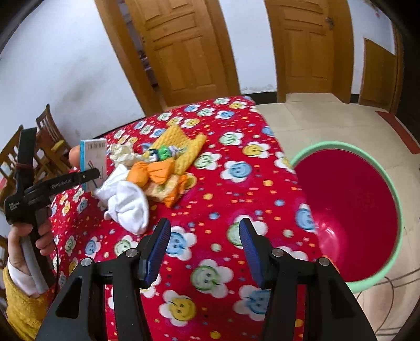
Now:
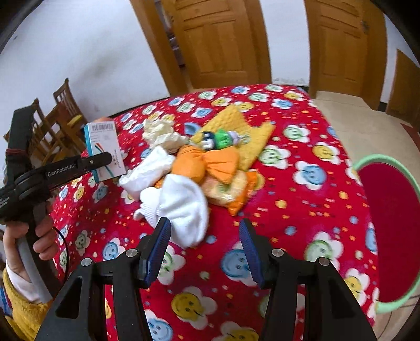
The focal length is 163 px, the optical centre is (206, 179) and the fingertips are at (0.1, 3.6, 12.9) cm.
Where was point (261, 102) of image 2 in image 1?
[207, 116]
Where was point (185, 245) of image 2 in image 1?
[135, 230]
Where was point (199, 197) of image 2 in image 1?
[140, 195]
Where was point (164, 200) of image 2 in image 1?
[117, 199]
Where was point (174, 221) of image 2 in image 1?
[125, 213]
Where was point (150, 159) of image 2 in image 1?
[114, 174]
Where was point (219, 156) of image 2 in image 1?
[156, 166]
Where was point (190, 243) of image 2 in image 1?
[137, 229]
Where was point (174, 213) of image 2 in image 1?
[124, 207]
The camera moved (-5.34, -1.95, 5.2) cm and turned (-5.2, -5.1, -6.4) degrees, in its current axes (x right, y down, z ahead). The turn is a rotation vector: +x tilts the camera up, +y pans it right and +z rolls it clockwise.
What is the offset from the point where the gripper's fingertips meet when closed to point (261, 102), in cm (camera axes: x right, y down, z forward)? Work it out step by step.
In image 1: (207, 116)
Lens distortion: too large to triangulate
Depth ≈ 25.4 cm
Right of the camera ≈ 9.8 cm
Down from the camera ≈ -13.7 cm
From the fingertips = (right, down, depth) − fingertips = (9.8, -13.7, 25.4) − (0.1, 3.6, 12.9) = (9.7, -17.3, 12.5) cm
Between the fingers? no
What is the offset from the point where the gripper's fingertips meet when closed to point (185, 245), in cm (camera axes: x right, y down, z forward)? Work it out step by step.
In image 1: (135, 230)
Lens distortion: large, but it mostly cancels out here
Corrected for the turn = (135, 230) rotated by (5.2, 5.1, 6.4) degrees = (149, 206)
Shift in y = 206 − 245 = -39 px
Pixels from centre = 206 − 179 = 27 px
Depth = (focal length × move down − pixels from centre × move ahead) ÷ shift = (163 × (-1.95) − 27 × 5.2) ÷ (-39) = (-317.85 − 140.4) ÷ (-39) = -458.25 ÷ (-39) = 11.8 cm
Right of the camera ≈ -1.6 cm
Down from the camera ≈ 5.0 cm
From the fingertips = (right, down, depth) − fingertips = (-1.6, 5.0, 11.8) − (0.1, 3.6, 12.9) = (-1.7, 1.4, -1.1) cm
Between the fingers? maybe
